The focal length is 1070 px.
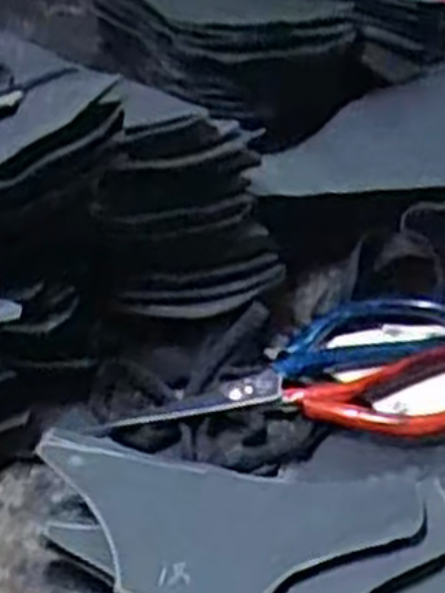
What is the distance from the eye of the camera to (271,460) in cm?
46.3

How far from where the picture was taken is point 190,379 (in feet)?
1.669

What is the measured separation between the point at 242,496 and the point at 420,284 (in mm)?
184

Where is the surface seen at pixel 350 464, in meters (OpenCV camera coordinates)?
(0.055, 0.072, 0.455)

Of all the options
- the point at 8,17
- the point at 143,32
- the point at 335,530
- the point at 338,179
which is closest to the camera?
the point at 335,530

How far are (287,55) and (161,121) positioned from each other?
0.211 m

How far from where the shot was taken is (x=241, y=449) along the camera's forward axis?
1.556 feet

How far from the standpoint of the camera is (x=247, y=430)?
477mm

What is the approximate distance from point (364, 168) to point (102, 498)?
262mm

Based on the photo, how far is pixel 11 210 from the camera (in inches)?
18.29

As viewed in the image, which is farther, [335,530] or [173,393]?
[173,393]

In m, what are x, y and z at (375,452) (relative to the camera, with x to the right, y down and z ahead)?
(0.067, 0.068, 0.463)

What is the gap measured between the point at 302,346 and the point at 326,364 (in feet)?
0.050

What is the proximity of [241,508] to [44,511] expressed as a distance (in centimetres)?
8.6

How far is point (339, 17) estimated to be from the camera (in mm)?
738

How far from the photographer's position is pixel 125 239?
52.9cm

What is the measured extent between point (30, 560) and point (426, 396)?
0.635 ft

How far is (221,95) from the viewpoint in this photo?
70.6 cm

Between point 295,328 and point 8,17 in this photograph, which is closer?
point 295,328

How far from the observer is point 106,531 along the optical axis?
1.334 feet

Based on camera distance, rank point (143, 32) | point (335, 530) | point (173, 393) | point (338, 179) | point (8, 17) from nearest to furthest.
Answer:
point (335, 530), point (173, 393), point (338, 179), point (143, 32), point (8, 17)

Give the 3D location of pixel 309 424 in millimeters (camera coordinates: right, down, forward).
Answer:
(39, 57, 473)
